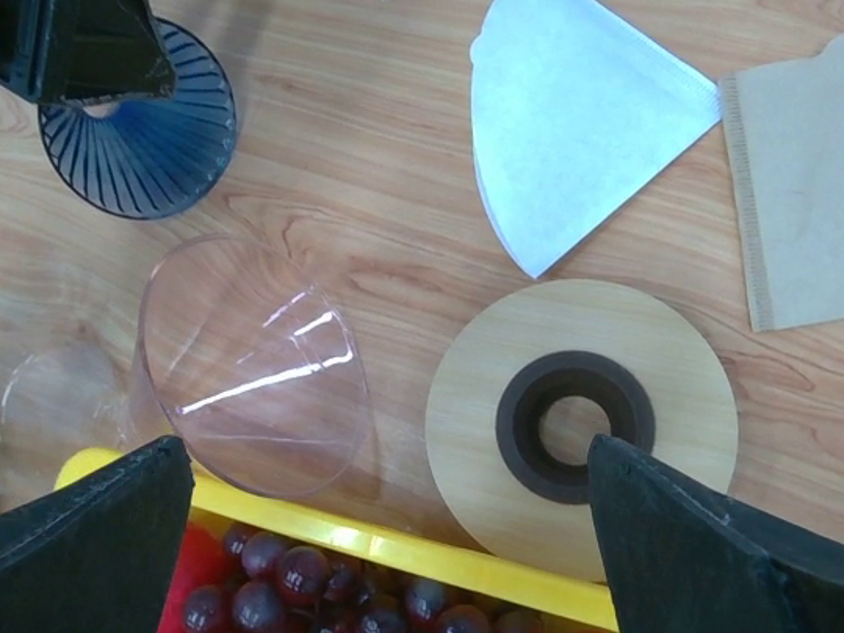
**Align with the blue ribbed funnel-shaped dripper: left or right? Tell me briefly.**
Left, judging by the image.

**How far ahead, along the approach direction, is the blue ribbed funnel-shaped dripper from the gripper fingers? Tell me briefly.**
About 24.3 cm.

